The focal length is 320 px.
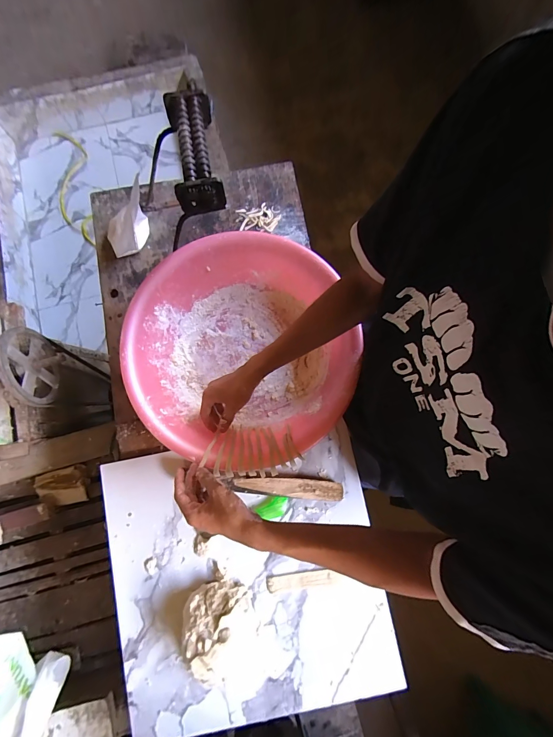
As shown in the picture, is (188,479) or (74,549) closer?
(188,479)

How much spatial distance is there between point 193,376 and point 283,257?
298 millimetres

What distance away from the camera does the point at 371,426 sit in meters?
0.53

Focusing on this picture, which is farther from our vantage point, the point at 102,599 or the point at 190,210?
the point at 102,599

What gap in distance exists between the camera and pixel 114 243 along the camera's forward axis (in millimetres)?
693

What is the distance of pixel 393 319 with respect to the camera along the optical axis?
384mm

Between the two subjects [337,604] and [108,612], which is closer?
[337,604]

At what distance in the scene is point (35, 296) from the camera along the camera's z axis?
158.2cm

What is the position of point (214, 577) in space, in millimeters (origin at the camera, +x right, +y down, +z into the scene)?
(-117, 391, 600)

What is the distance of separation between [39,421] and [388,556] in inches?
36.32

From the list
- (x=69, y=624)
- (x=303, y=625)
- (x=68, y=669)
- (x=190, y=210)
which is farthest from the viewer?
(x=69, y=624)

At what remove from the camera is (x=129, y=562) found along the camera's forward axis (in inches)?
23.82

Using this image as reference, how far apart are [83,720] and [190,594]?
0.54 m

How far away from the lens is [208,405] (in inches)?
22.44

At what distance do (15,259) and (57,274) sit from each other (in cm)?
16.7

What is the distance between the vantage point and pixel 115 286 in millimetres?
719

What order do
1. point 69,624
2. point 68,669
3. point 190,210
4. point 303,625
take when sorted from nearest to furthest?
point 190,210 < point 303,625 < point 68,669 < point 69,624

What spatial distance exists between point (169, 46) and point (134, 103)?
31.2 centimetres

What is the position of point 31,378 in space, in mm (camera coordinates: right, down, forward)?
(-615, 25, 806)

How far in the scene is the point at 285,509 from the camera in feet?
2.01

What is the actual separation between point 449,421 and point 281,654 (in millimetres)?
551

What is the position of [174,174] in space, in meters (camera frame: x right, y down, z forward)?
(-0.576, -1.093, 1.806)

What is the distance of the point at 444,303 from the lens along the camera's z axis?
0.30 meters
